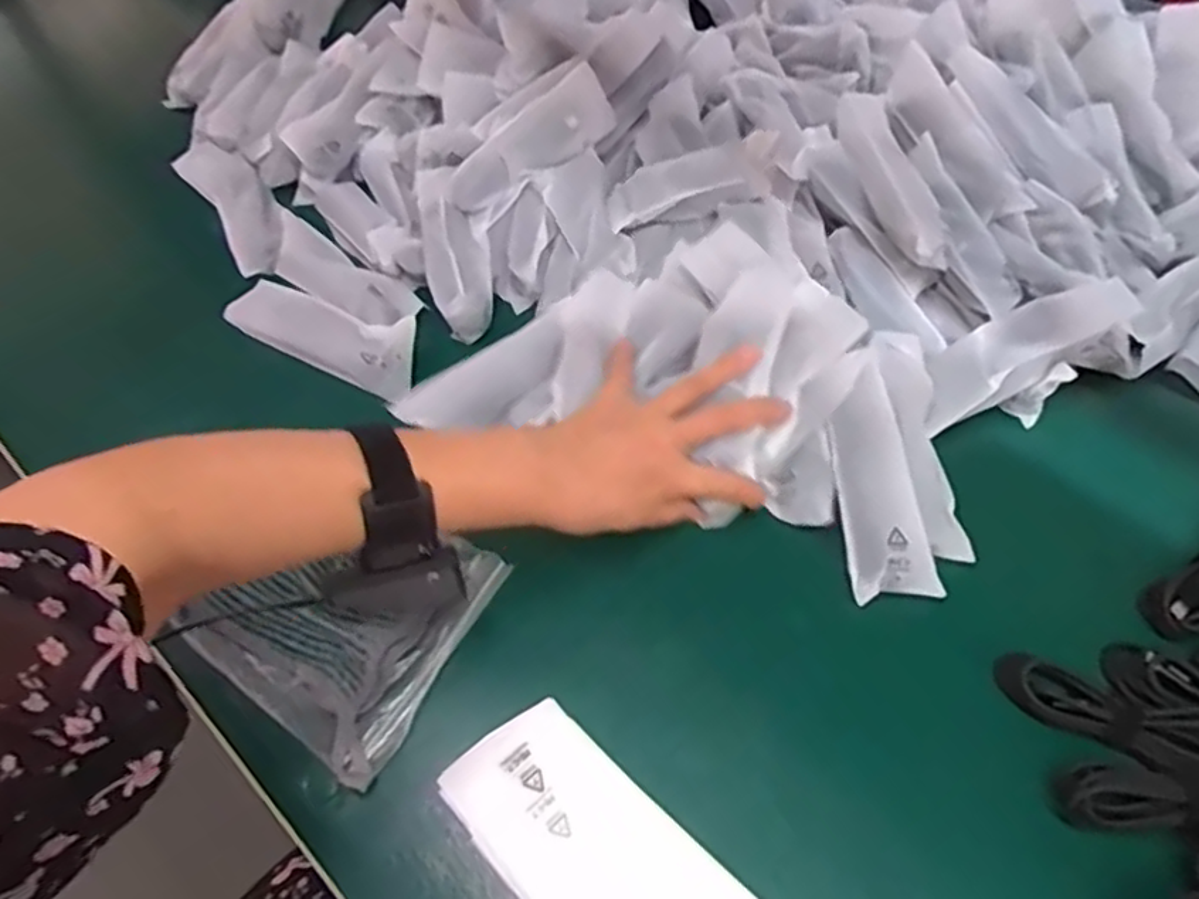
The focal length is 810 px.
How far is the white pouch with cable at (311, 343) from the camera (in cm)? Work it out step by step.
Edges: (224, 316), (412, 362)
Real span ≈ 14.4 cm
Span in pixels = √((412 − 224)² + (362 − 316)²) = 194 px
Depth = focal length × real span ÷ span in pixels = 810 × 14.4 ÷ 194 = 60.1 cm
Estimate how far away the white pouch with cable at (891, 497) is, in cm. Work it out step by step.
Edges: (869, 359), (934, 597)
Real span ≈ 14.8 cm
Span in pixels = √((934 − 869)² + (597 − 359)²) = 247 px
Depth = focal length × real span ÷ span in pixels = 810 × 14.8 ÷ 247 = 48.5 cm
